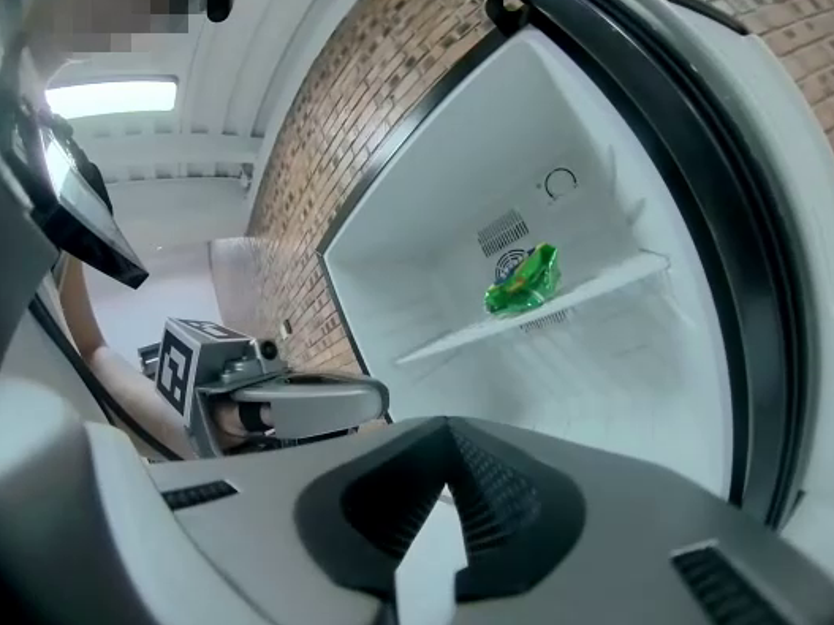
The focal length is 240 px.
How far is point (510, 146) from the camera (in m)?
0.251
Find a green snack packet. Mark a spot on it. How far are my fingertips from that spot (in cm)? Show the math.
Where the fingertips would meet: at (431, 406), depth ≈ 10.7 cm
Green snack packet: at (519, 279), depth ≈ 23.2 cm
Forward = object depth - fingertip depth = 23.2 - 10.7 = 12.5 cm
Right of the fingertips ≈ 8.0 cm
Down from the fingertips ≈ -6.8 cm
Total distance = √(forward² + right² + down²) = √(12.5² + 8.0² + (-6.8)²) = 16.3 cm
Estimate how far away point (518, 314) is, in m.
0.222
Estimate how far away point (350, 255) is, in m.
0.349
